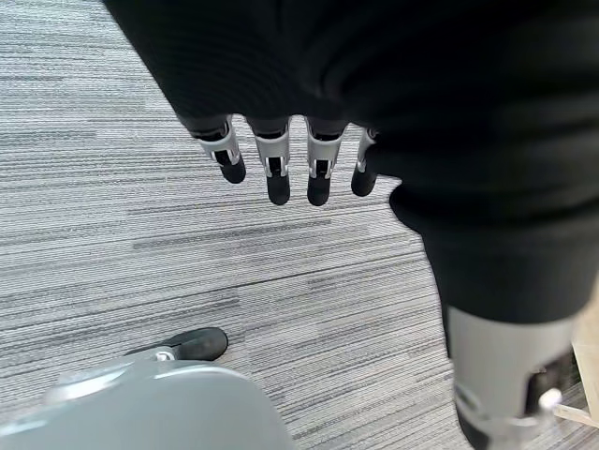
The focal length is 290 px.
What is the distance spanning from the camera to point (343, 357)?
0.617 metres

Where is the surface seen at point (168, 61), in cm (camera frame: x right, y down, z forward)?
(-3.5, -4.6, 7.4)

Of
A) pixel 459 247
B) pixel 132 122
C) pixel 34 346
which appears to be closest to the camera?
pixel 459 247

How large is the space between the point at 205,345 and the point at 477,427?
0.499 m

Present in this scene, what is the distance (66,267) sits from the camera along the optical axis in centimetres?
48.8

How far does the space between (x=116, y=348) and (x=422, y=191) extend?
58.3 cm

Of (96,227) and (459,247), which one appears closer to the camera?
(459,247)

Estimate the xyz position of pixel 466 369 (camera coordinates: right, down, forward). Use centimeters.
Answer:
(4.4, 3.5, 8.2)

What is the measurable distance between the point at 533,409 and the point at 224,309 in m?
0.528

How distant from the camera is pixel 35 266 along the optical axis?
18.70 inches

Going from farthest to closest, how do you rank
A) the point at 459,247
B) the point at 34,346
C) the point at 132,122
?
the point at 132,122 → the point at 34,346 → the point at 459,247

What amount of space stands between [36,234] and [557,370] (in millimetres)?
656

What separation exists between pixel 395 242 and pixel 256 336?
388mm

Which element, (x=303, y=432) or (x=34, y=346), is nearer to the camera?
(x=34, y=346)

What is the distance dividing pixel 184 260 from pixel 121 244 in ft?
0.357

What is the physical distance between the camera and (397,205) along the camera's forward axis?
0.076 meters

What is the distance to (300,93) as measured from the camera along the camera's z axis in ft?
0.244

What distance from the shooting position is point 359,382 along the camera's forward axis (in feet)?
2.044

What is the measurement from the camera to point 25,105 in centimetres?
50.1

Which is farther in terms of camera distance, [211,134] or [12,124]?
[12,124]

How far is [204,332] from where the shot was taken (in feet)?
1.724

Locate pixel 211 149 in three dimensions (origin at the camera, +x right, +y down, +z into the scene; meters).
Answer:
(-0.048, -0.047, 0.147)

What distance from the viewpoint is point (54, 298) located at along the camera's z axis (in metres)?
0.477
